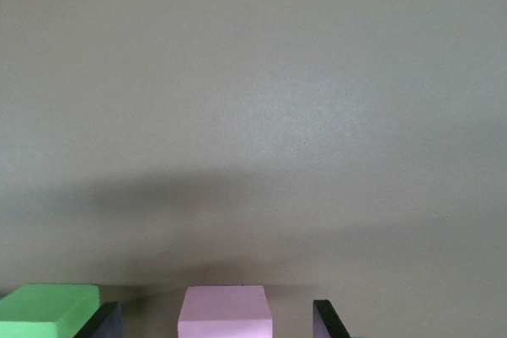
(1) If the camera wanted to lean toward the green block at pixel (36, 321), which way would it lean, left or right?
Solution: left
(2) If I put my fingers on the left side of the pink block at pixel (225, 329), from the camera's view, are they between the pink block at pixel (225, 329) and the green block at pixel (36, 321)?
Solution: yes
